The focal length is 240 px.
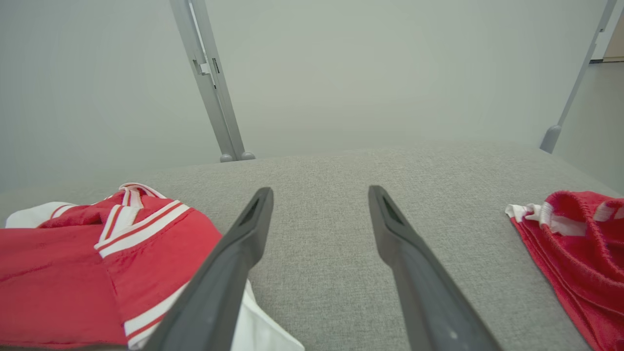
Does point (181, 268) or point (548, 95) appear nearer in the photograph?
point (181, 268)

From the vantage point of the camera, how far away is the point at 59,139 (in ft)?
2.311

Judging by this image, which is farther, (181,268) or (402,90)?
(402,90)

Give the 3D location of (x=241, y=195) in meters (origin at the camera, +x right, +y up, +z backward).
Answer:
(-0.092, -0.027, -0.315)

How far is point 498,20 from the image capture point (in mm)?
552

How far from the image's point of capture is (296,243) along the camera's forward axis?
238 mm

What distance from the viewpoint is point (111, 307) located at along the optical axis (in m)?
0.176

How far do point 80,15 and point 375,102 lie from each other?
2.464ft

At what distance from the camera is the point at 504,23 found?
55.5 cm

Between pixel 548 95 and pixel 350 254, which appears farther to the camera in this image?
pixel 548 95

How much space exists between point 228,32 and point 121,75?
314mm

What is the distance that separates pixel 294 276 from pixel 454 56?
2.183 ft

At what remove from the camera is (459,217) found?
25.0cm

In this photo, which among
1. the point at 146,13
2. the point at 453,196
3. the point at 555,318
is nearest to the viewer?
the point at 555,318

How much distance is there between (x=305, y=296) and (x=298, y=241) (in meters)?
0.057

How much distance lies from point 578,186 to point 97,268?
20.65 inches

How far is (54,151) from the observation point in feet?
2.389

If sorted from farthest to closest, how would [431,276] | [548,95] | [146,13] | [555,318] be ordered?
1. [548,95]
2. [146,13]
3. [555,318]
4. [431,276]

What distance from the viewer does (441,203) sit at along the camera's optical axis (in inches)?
10.63

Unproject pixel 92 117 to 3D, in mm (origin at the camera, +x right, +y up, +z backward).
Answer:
(-632, 164, -670)

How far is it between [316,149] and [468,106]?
44.9cm

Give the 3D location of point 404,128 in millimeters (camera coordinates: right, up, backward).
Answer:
(272, 134, -700)

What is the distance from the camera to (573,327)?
15.6 centimetres
